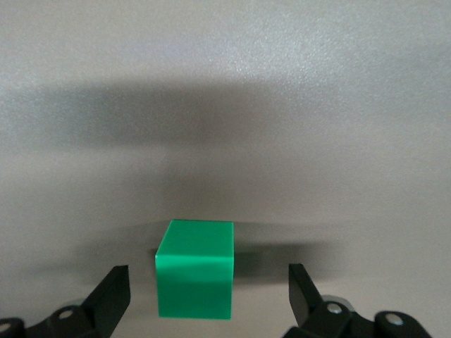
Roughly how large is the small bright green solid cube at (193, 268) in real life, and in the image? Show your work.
Actual size ≈ 4.7 cm
Edges: (192, 317), (195, 220)
Size in the image = sqrt((195 - 192)^2 + (317 - 220)^2) = 97 px
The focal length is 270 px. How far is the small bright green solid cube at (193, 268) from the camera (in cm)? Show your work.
Depth = focal length * actual size / size in the image = 270 * 4.7 / 97 = 13.1 cm
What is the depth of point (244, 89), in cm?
12.9
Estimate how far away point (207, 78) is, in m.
0.128
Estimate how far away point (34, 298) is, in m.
0.168
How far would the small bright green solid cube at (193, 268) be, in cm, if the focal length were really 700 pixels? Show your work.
Depth = focal length * actual size / size in the image = 700 * 4.7 / 97 = 33.9 cm
